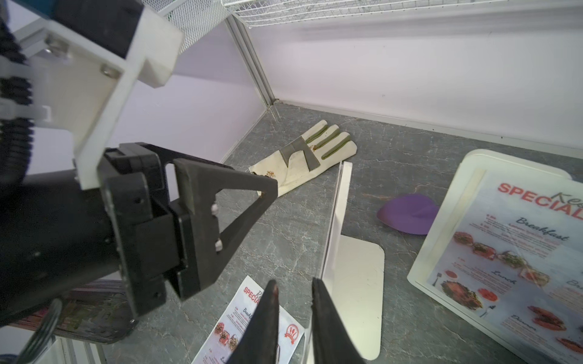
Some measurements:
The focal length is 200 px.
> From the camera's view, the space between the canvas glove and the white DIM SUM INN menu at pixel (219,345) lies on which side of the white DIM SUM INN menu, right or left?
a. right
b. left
a. right
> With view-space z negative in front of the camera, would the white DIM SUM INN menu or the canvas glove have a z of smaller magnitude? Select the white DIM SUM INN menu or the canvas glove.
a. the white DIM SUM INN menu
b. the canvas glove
a. the white DIM SUM INN menu
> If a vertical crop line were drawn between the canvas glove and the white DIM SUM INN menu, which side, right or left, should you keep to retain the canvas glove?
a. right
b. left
a. right
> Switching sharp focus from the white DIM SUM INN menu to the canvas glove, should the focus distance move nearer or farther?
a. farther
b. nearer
a. farther
